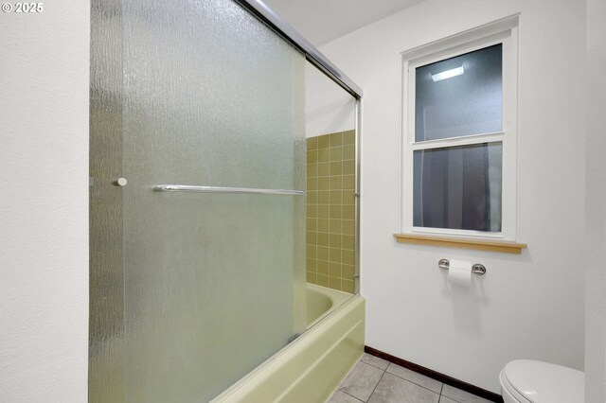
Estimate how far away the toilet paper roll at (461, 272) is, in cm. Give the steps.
Edge pixels: (460, 260), (460, 285)
Physical size ≈ 15.0 cm
Size in pixels = 285 − 260 = 25 px
Focal length ≈ 230 px
Depth = focal length × physical size / size in pixels = 230 × 15.0 / 25 = 138.0 cm
